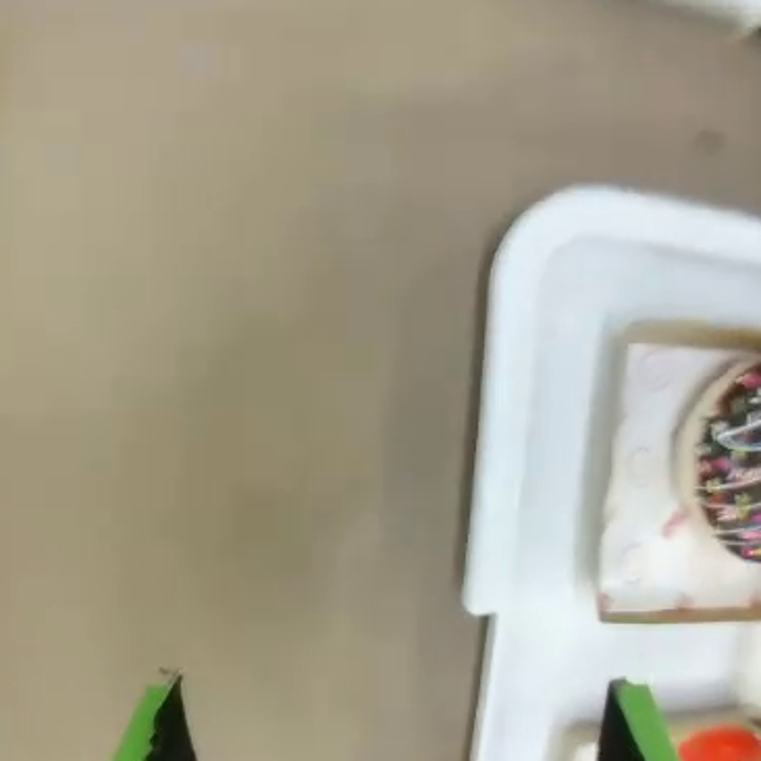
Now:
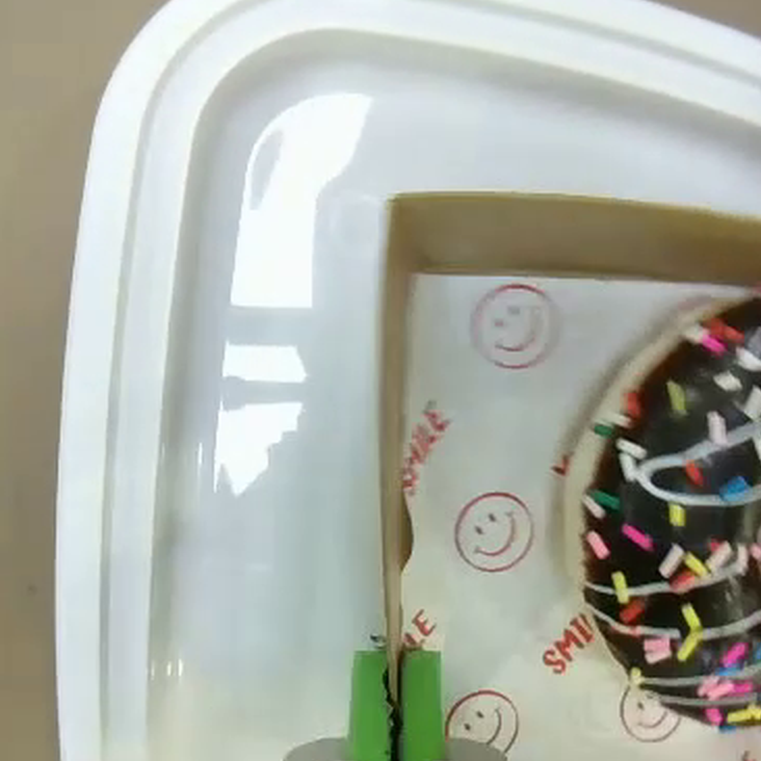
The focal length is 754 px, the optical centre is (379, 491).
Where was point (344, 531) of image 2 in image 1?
[578, 467]
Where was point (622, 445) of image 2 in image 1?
[712, 425]
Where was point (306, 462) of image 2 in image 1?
[564, 435]
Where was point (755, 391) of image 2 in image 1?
out of view
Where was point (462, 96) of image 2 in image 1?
[640, 262]
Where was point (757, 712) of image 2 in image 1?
out of view
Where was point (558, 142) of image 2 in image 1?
[678, 283]
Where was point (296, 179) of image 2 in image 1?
[566, 300]
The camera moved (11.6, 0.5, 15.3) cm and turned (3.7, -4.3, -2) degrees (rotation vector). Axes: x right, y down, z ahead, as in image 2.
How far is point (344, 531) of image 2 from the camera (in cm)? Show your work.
Match in image 1: (578, 467)
Lens distortion: small
Without the rotation = (578, 467) rotated by (-3.7, 4.3, 2) degrees = (640, 524)
Parallax in x = 640 - 344 = 296 px
Pixels from centre = 640 - 379 = 261 px
Depth = (focal length * move right - pixels from centre * move ahead) / parallax = (754 * 11.6 - 261 * 15.3) / 296 = (8746.4 - 3993.3) / 296 = 4753.1 / 296 = 16.1 cm
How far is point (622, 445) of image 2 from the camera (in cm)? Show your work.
Match in image 1: (712, 425)
Lens distortion: too large to triangulate
Depth ≈ 12.3 cm
